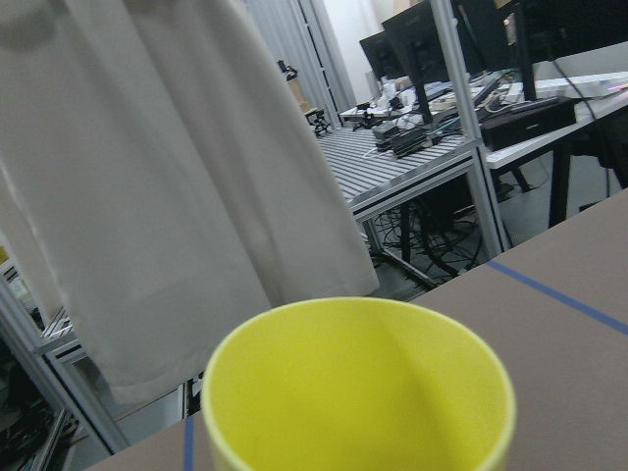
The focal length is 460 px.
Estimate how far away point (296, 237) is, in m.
1.082
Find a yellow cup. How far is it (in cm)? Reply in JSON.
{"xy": [422, 394], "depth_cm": 14.7}
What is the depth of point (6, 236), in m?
1.107
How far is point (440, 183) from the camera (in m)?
1.192
